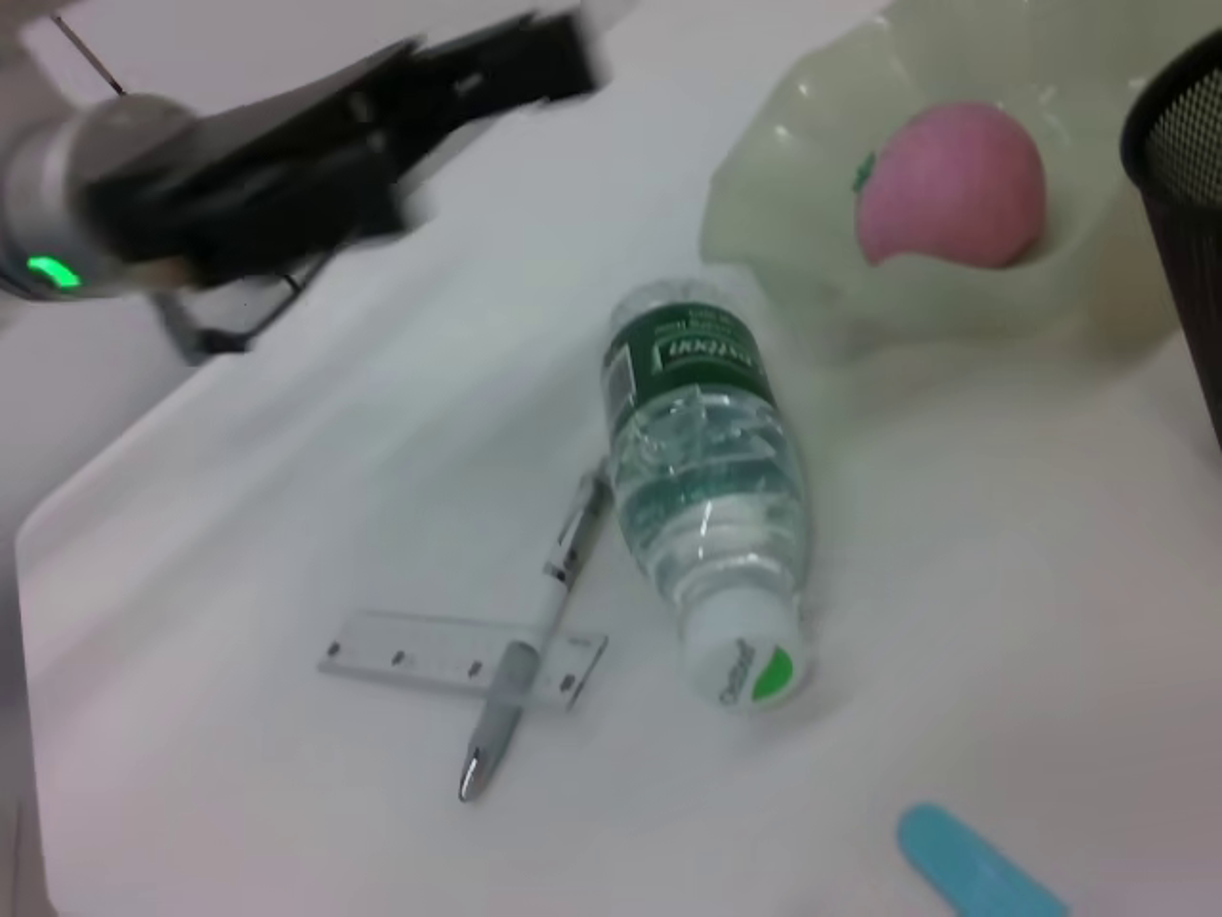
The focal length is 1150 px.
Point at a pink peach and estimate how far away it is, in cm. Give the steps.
Position in the image: (949, 182)
Edges: (860, 185), (1045, 185)
Size in pixels = 1045 - 860 = 185 px
Real size ≈ 6.2 cm
Depth = focal length * real size / size in pixels = 1150 * 6.2 / 185 = 38.5 cm
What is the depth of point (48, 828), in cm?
49.3
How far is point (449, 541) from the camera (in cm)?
48.6
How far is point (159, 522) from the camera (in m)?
0.66
